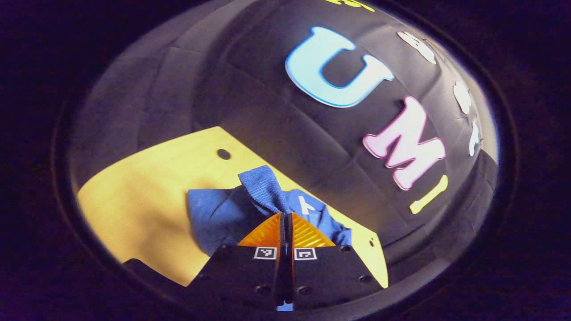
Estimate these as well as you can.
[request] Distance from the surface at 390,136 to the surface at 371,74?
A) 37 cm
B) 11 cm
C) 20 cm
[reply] C) 20 cm
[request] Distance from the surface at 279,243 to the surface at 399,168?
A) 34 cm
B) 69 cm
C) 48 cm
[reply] C) 48 cm
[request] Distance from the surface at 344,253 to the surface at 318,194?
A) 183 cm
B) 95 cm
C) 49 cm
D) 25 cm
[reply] C) 49 cm
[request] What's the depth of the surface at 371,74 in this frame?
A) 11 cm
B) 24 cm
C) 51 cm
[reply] B) 24 cm
